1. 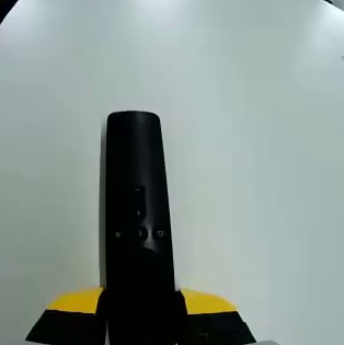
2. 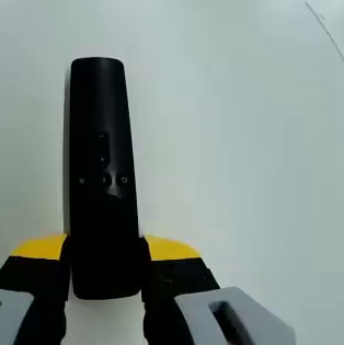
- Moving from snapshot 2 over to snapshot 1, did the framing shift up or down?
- Up
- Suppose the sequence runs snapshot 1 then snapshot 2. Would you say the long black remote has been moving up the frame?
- Yes
